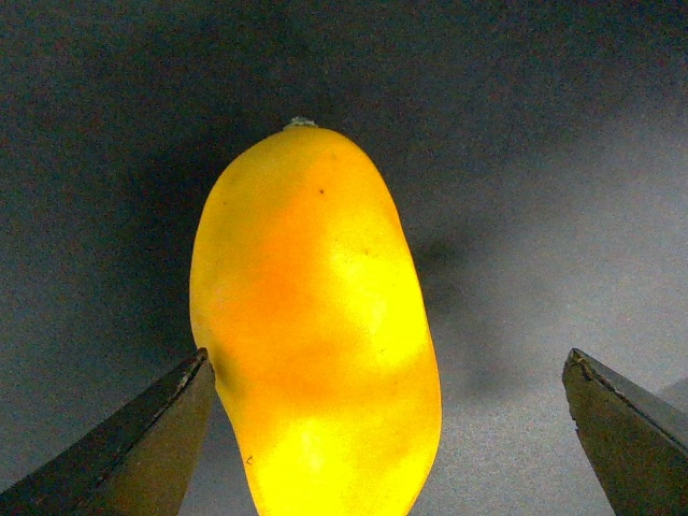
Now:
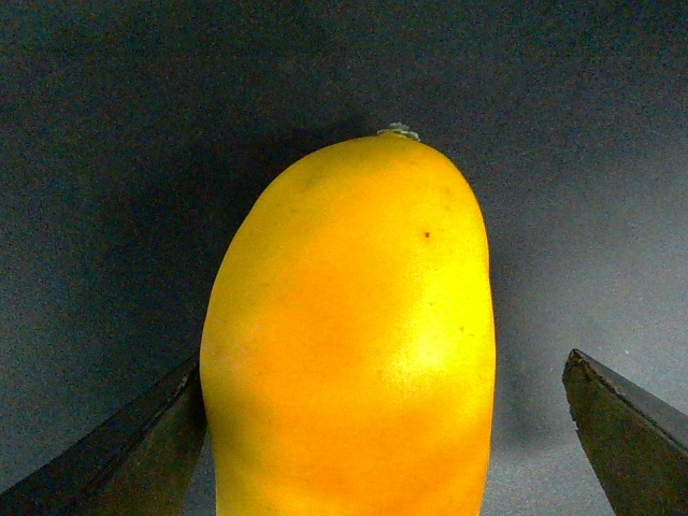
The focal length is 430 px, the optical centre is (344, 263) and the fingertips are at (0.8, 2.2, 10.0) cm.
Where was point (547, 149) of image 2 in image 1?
[496, 137]
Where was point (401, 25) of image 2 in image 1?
[369, 35]
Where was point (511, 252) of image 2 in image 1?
[468, 227]
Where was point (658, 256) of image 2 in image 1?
[596, 225]
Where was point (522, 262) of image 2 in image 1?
[479, 236]
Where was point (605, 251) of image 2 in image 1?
[549, 221]
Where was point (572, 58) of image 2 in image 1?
[515, 56]
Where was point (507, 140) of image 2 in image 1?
[462, 130]
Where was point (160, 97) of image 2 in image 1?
[173, 102]
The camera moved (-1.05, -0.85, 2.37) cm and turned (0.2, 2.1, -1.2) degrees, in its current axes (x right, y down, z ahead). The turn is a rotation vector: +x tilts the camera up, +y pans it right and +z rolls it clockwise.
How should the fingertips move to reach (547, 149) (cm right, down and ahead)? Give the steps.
Match in image 1: (496, 137)
Lens distortion: small
Without the rotation = (496, 137) rotated by (-0.2, -2.1, 1.2) degrees = (481, 143)
Shift in x = 481 - 547 = -66 px
Pixels from centre = 481 - 344 = 137 px
Depth = (focal length * move right - pixels from centre * move ahead) / shift = (430 * (-1.05) - 137 * 2.37) / (-66) = (-451.5 - 324.69) / (-66) = -776.19 / (-66) = 11.8 cm
Right of the camera = (x - centre x) * depth / focal length = (547 - 344) * 11.8 / 430 = 5.6 cm
Down from the camera = (y - centre y) * depth / focal length = (149 - 263) * 11.8 / 430 = -3.1 cm
From the fingertips = (right, down, depth) - fingertips = (5.6, -3.1, 11.8) - (0.8, 2.2, 10.0) = (4.8, -5.3, 1.8) cm
Between the fingers? no
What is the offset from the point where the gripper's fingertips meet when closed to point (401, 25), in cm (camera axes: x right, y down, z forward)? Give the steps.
Match in image 1: (369, 35)
Lens distortion: small
Without the rotation = (369, 35) rotated by (-0.2, -2.1, 1.2) degrees = (358, 38)
Shift in x = 358 - 401 = -43 px
Pixels from centre = 358 - 344 = 14 px
Depth = (focal length * move right - pixels from centre * move ahead) / shift = (430 * (-1.05) - 14 * 2.37) / (-43) = (-451.5 - 33.18) / (-43) = -484.68 / (-43) = 11.3 cm
Right of the camera = (x - centre x) * depth / focal length = (401 - 344) * 11.3 / 430 = 1.5 cm
Down from the camera = (y - centre y) * depth / focal length = (25 - 263) * 11.3 / 430 = -6.3 cm
From the fingertips = (right, down, depth) - fingertips = (1.5, -6.3, 11.3) - (0.8, 2.2, 10.0) = (0.7, -8.5, 1.3) cm
Between the fingers? no
